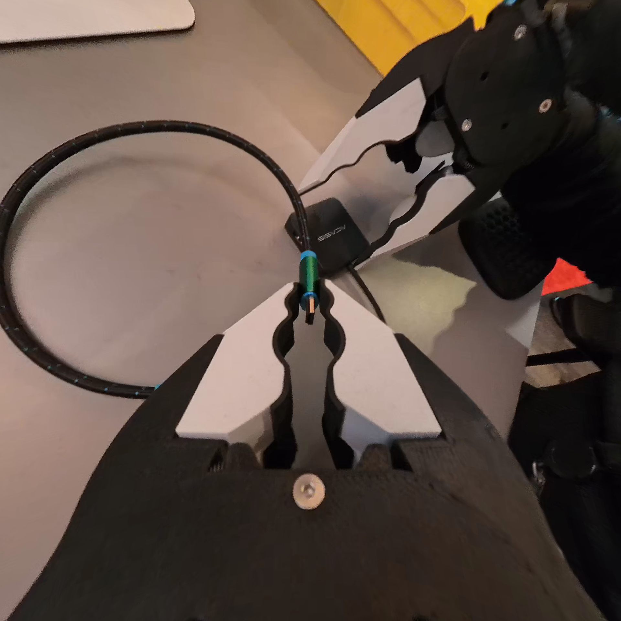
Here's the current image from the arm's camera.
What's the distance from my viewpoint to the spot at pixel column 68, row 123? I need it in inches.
6.9 in
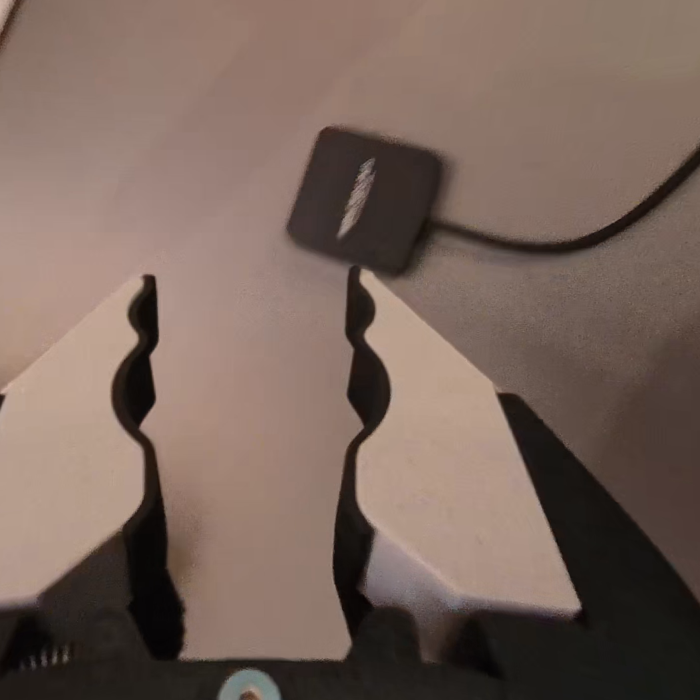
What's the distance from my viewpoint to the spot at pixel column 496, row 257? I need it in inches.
10.4 in
